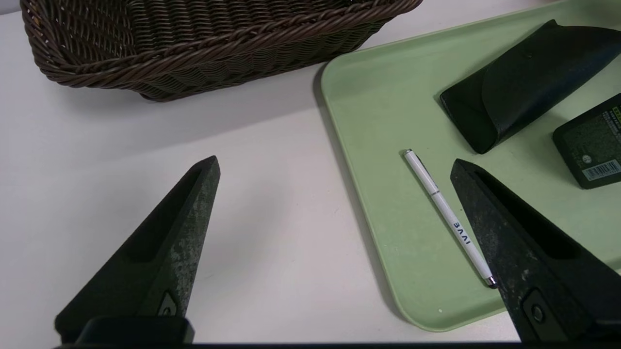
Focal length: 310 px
Question: Ranking the surface at column 571, row 256 and the desk seen at column 272, row 203 by distance from the camera, which comes out farther?
Answer: The desk seen at column 272, row 203.

Question: The surface at column 477, row 48 — depth?
Answer: 0.335 m.

Question: Camera-to-surface at column 389, row 240 range?
Answer: 0.277 m.

Question: Check whether the distance from the camera to the pen seen at column 449, row 215 is below 0.18 m. Yes or no?
Answer: No.

Question: Judging from the image, how far is the pen seen at column 449, row 215 from the desk seen at column 272, row 203?
Answer: 0.159 m.

Question: How far from the camera would you say the surface at column 409, row 294 is?
Answer: 0.263 m.

Question: Measure how far the surface at column 437, row 249 and the surface at column 409, row 294 are from each other.
Answer: 0.047 m.

